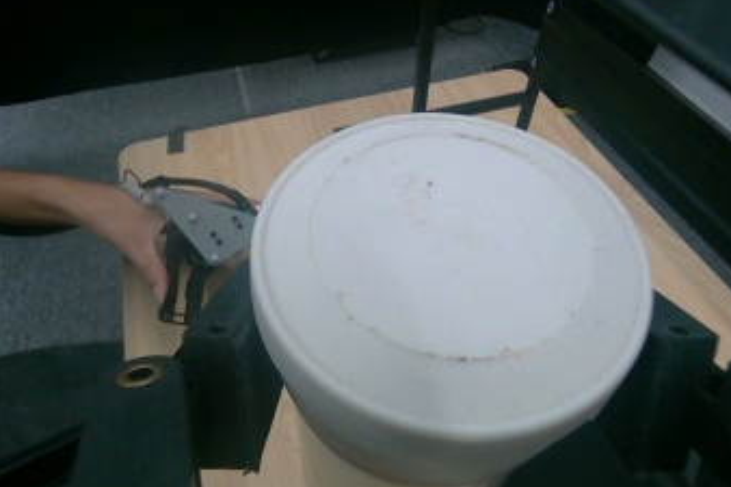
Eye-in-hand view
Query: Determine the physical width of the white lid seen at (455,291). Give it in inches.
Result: 2.2 inches, roughly.
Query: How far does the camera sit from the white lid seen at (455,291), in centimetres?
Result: Close to 6.4 centimetres.
